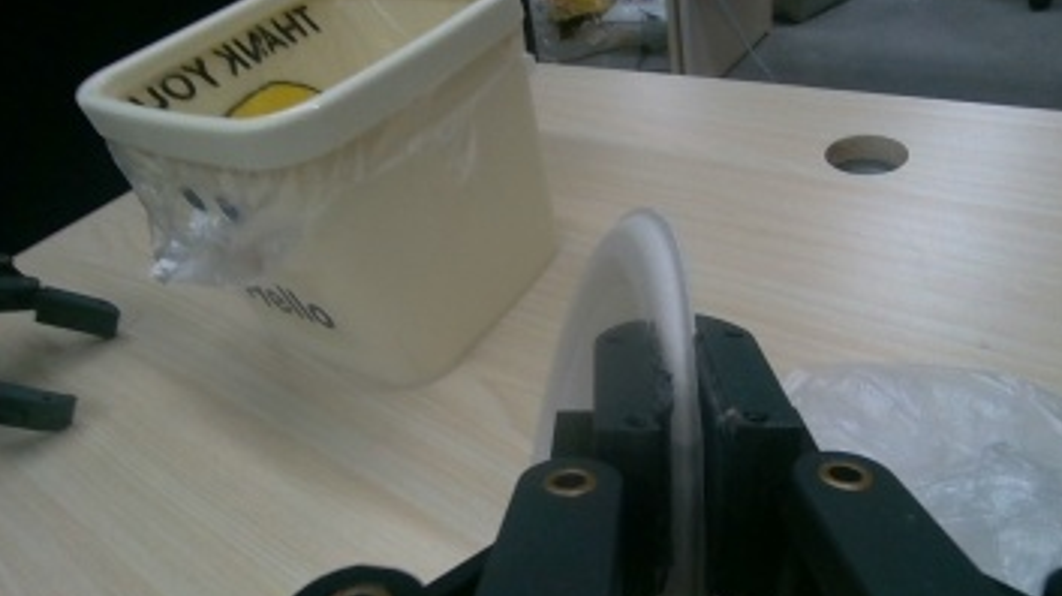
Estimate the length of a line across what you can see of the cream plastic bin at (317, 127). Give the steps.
Actual size ~ 18.3 cm
Edge pixels: (154, 270), (530, 102)
Apparent size = sqrt((530 - 154)**2 + (270 - 102)**2) = 412 px
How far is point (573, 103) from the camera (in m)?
0.534
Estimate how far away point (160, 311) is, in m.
0.413
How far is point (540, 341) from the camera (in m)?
0.338
